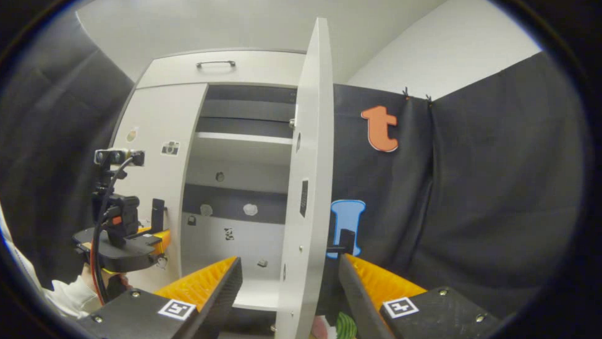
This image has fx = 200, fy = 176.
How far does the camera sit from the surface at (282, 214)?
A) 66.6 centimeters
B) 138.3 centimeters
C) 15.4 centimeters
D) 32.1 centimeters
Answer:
A)
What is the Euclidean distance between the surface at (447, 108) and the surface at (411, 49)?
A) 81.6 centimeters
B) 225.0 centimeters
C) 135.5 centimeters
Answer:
A)
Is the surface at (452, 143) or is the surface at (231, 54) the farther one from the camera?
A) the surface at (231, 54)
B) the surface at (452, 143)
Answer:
B)
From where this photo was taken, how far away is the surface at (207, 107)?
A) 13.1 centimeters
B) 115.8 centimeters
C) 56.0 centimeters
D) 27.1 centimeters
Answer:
C)
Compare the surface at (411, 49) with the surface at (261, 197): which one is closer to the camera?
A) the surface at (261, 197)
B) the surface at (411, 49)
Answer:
A)
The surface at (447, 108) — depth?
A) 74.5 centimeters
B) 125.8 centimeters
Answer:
A)
